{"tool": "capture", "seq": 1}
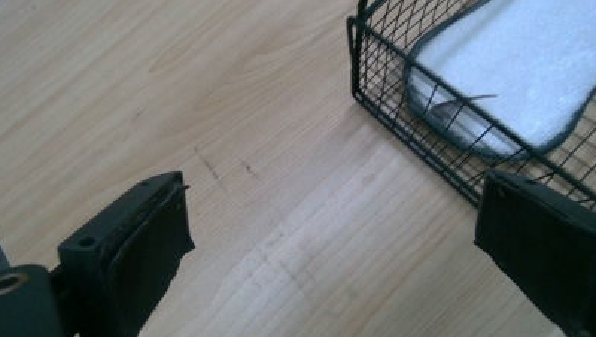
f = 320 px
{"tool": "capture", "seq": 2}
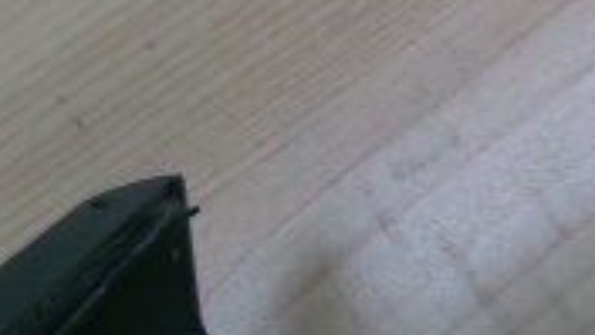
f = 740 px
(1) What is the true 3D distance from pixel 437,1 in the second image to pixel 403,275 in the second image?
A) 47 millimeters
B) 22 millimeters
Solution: A)
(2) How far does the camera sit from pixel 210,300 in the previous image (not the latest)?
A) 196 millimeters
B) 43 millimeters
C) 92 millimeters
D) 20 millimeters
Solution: A)
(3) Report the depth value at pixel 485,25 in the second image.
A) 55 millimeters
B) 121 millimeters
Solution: B)
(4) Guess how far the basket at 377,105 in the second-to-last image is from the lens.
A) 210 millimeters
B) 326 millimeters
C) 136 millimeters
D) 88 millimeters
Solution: A)
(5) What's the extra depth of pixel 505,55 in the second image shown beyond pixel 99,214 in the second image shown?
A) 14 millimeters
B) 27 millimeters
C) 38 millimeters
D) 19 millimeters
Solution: C)
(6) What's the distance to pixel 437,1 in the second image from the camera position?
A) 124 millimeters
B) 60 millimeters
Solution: A)
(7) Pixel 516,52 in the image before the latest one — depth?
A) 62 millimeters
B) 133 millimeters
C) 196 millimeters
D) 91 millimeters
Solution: C)
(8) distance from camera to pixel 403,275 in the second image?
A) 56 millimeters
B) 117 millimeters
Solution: B)
